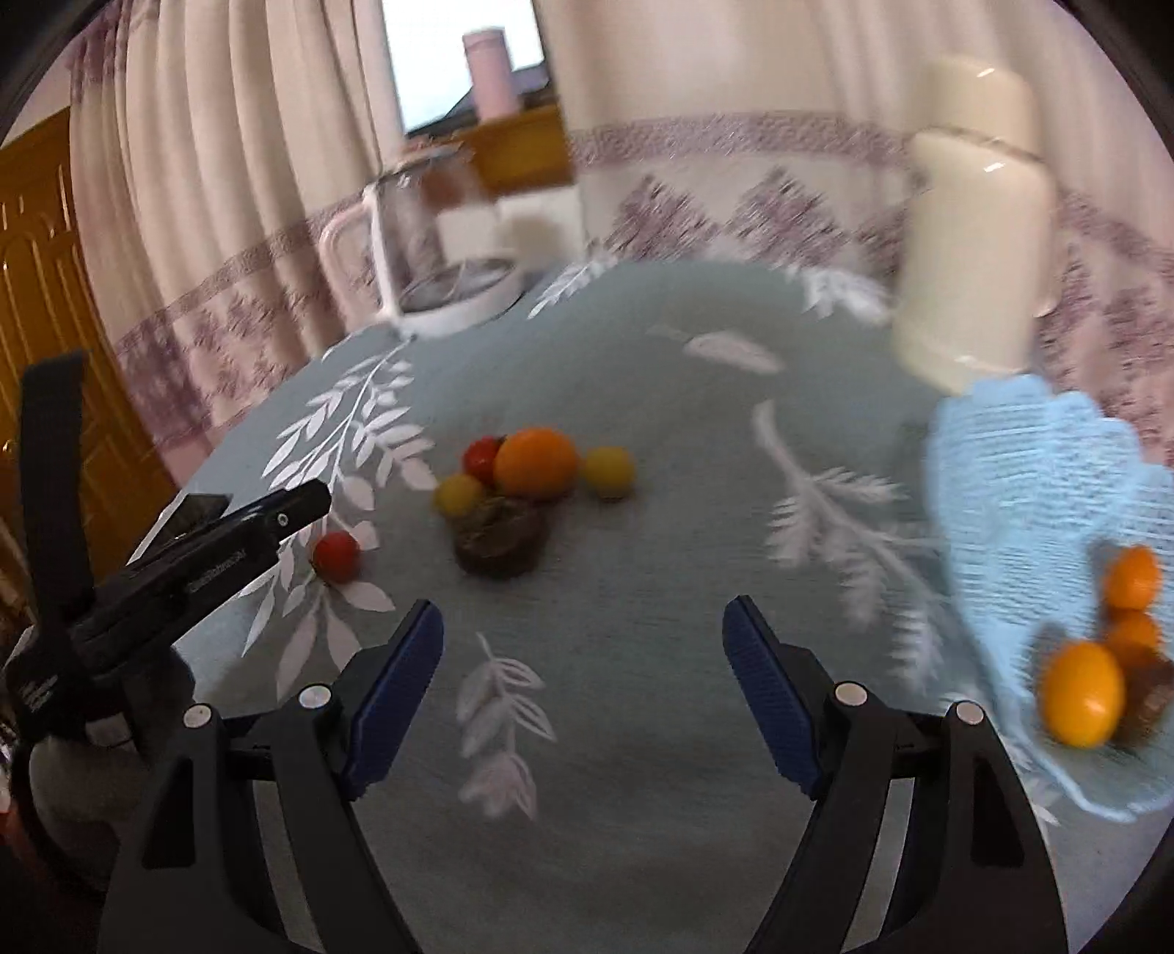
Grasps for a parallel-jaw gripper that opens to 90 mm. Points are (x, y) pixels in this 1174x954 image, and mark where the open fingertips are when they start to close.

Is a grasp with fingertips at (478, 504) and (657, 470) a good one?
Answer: No

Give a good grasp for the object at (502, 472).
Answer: [[436, 549], [582, 451]]

